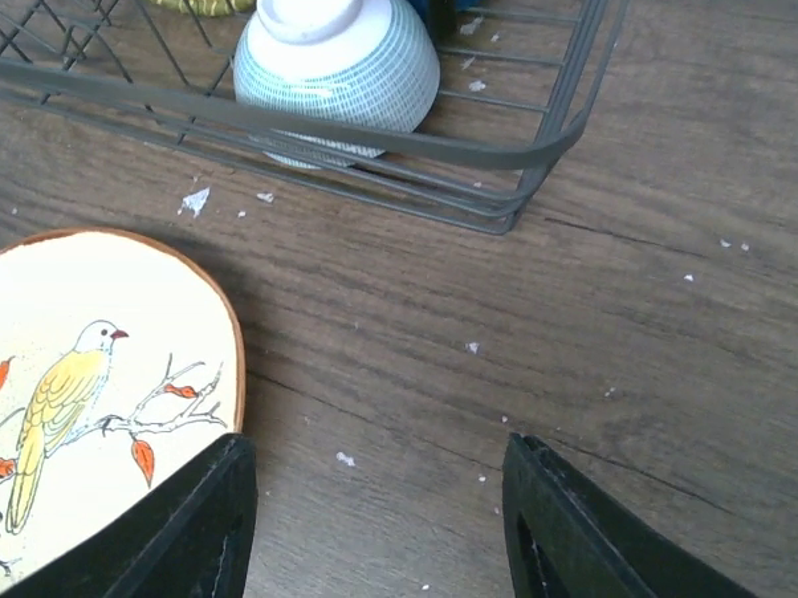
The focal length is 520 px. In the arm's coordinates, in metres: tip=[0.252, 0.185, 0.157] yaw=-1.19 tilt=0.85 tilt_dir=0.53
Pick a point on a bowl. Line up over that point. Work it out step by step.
Bowl: at (334, 47)
Where the gripper would land: (433, 484)
Error right in the picture: about -0.030 m
Error up in the picture: about 0.180 m
Picture right, in the arm's axes = (cos(yaw), sin(yaw)) = (cos(-1.19), sin(-1.19)) = (0.372, -0.928)
Picture up, in the arm's axes = (-sin(yaw), cos(yaw)) = (0.928, 0.372)
Move = error right * picture right + error up * picture up = -0.030 * (0.372, -0.928) + 0.180 * (0.928, 0.372) = (0.156, 0.095) m
New position = tip + move = (0.252, 0.185) + (0.156, 0.095) = (0.408, 0.280) m
Distance to move = sqrt(0.156^2 + 0.095^2) = 0.183 m
Lined up before the move (within 0.02 m)? 0.183 >= 0.02, so no
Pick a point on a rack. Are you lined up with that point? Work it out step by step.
Rack: at (69, 44)
Where the gripper would land: (433, 484)
Error right in the picture: about -0.244 m
Error up in the picture: about 0.291 m
Picture right, in the arm's axes = (cos(yaw), sin(yaw)) = (cos(-1.19), sin(-1.19)) = (0.372, -0.928)
Picture up, in the arm's axes = (-sin(yaw), cos(yaw)) = (0.928, 0.372)
Move = error right * picture right + error up * picture up = -0.244 * (0.372, -0.928) + 0.291 * (0.928, 0.372) = (0.179, 0.335) m
New position = tip + move = (0.252, 0.185) + (0.179, 0.335) = (0.431, 0.520) m
Distance to move = sqrt(0.179^2 + 0.335^2) = 0.380 m
Lined up (within 0.02 m)? 0.380 >= 0.02, so no
